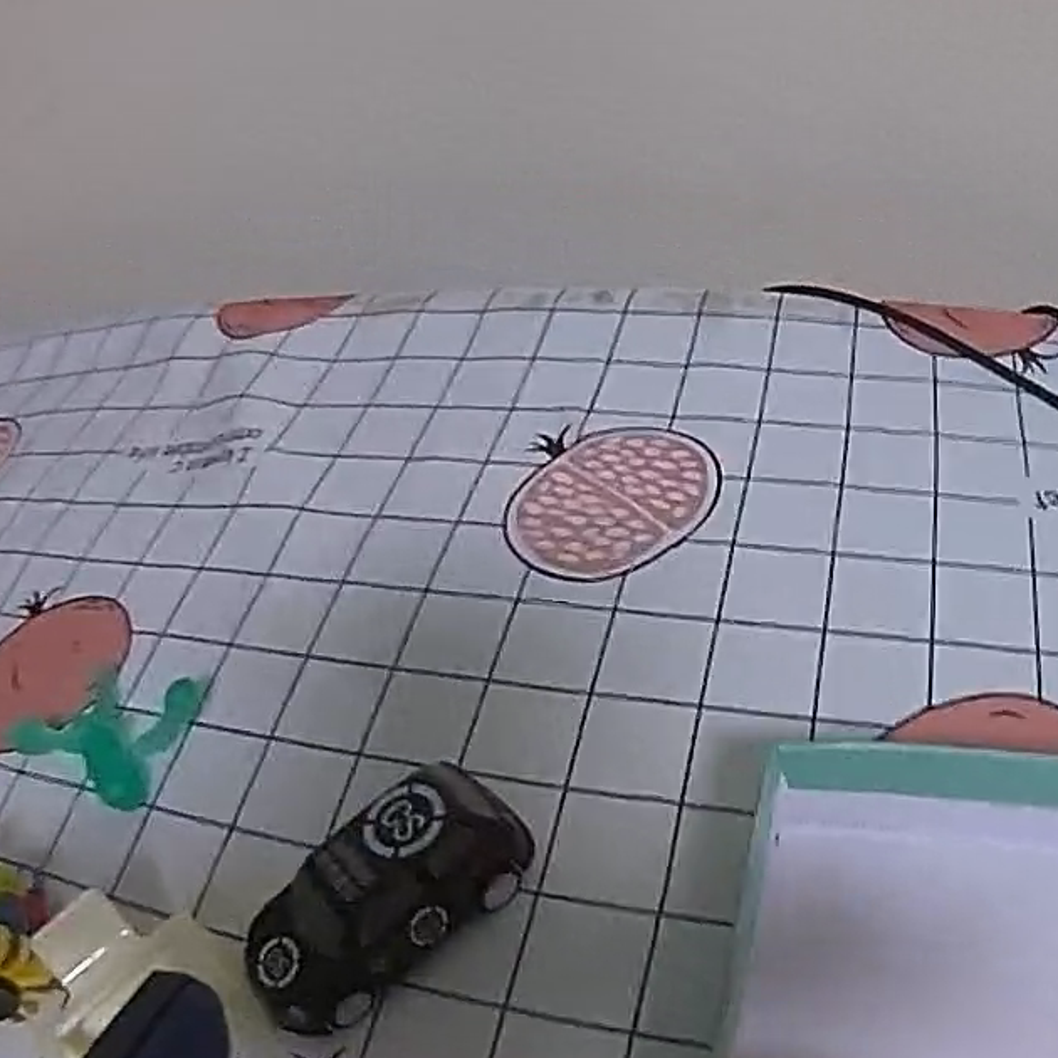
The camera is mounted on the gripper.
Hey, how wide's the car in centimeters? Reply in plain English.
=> I'd estimate 3.5 centimetres.
